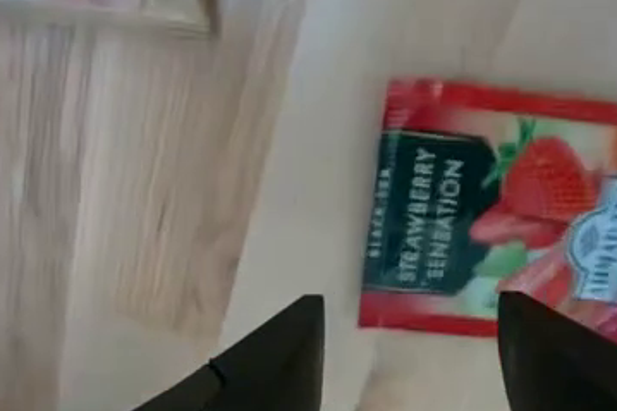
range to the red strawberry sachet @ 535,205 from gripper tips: 5 cm
